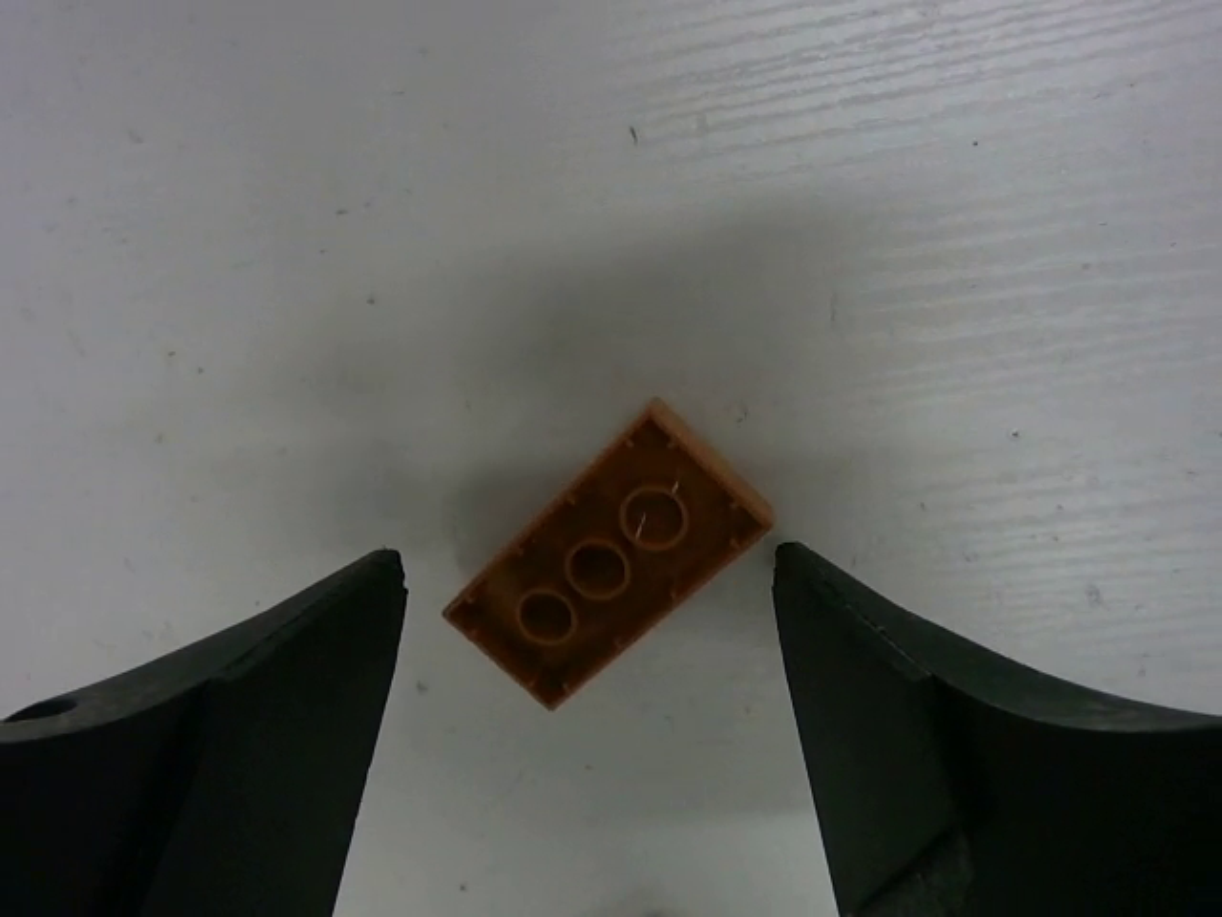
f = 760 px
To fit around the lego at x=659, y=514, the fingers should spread 3 centimeters.
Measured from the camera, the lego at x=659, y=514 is 14 centimeters away.
